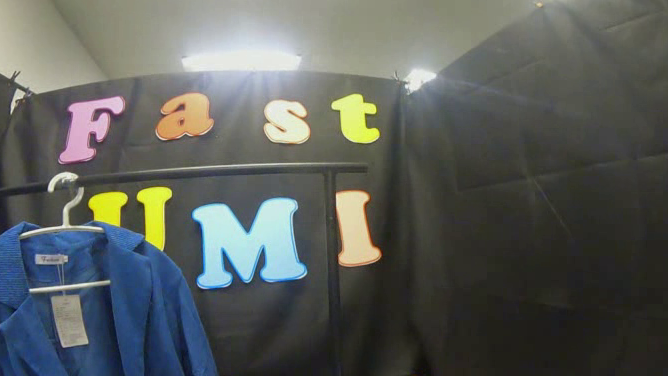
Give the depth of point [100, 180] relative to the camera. ~0.379 m
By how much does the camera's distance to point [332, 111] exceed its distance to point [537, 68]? ~0.623 m
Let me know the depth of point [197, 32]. ~2.330 m
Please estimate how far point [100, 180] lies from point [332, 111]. ~1.032 m
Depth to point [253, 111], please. ~1.203 m
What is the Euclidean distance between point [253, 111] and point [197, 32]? ~1.911 m
